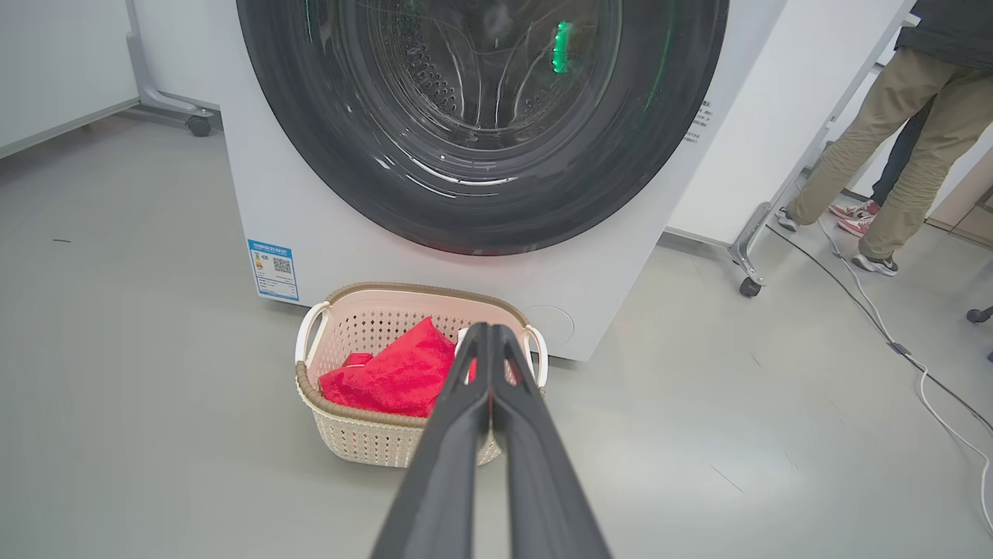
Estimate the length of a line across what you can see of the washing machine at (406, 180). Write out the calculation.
True span ≈ 56.2 cm
Edges: (233, 180), (688, 180)
Apparent span = 688 - 233 = 455 px
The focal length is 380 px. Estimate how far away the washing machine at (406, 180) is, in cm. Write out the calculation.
Distance from the camera = focal length · true span / apparent span = 380 · 56.2 / 455 = 46.9 cm
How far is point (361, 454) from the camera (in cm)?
40.8
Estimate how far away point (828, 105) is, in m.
0.798
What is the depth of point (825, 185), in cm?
147.7
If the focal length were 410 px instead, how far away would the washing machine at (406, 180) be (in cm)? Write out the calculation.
Distance from the camera = focal length · true span / apparent span = 410 · 56.2 / 455 = 50.6 cm
